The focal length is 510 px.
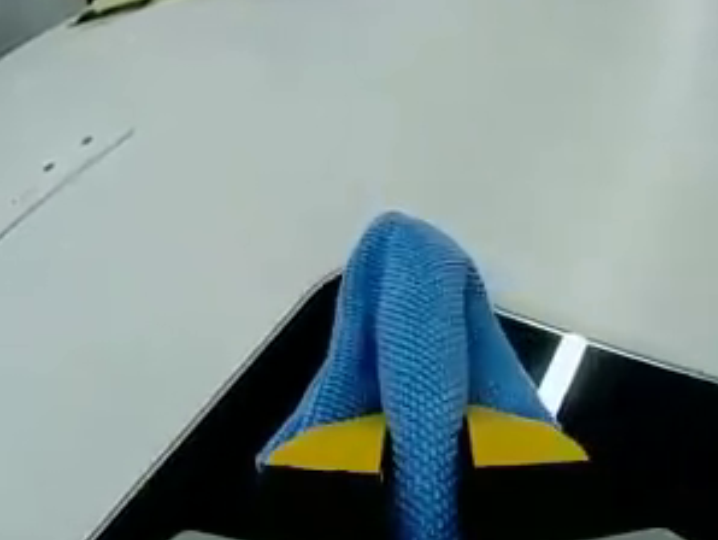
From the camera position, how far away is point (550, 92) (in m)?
0.252

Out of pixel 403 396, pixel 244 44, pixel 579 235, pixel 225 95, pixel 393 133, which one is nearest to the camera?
pixel 403 396

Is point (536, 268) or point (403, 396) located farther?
point (536, 268)

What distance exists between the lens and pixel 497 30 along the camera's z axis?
32.1 cm

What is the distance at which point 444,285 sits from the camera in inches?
4.89

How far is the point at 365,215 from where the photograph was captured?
20.9 cm

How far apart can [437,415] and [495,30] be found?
310mm

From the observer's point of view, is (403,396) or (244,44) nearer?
(403,396)

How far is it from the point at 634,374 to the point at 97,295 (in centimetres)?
20.9

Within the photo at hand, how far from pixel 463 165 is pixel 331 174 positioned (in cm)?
6.1

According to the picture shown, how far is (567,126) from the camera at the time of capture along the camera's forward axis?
228mm

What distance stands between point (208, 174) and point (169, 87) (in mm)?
146

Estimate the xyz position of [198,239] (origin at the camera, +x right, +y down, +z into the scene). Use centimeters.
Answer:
(-7.1, -1.2, 21.8)

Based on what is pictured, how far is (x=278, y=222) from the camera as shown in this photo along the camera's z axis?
8.52 inches

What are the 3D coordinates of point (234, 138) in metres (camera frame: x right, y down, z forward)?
(-0.071, -0.072, 0.275)

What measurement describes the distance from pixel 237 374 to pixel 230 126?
0.578ft

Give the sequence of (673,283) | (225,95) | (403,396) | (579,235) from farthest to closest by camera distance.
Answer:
1. (225,95)
2. (579,235)
3. (673,283)
4. (403,396)

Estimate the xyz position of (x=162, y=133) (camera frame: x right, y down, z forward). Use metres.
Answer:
(-0.127, -0.082, 0.299)

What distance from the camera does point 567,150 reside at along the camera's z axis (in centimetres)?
21.4

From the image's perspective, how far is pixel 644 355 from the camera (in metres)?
0.134

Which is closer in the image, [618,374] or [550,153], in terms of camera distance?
[618,374]

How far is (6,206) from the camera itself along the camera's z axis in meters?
0.280

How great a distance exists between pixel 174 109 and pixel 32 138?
147mm
